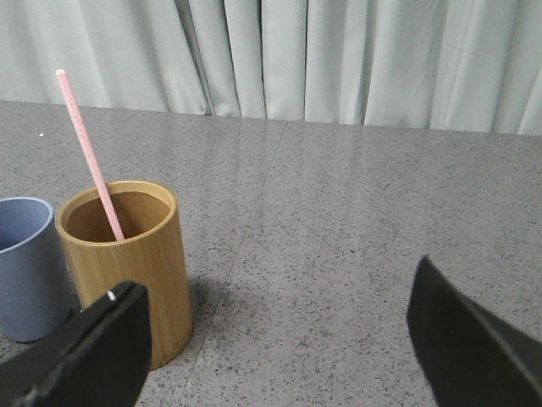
Give the straight-line distance between the blue cup and the tool tip. Roughly is fine.
28 centimeters
How much distance separates the camera from the bamboo holder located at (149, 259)? Roughly is fine.
28 centimeters
Looking at the gripper, is the bamboo holder off to its left or its right?
left
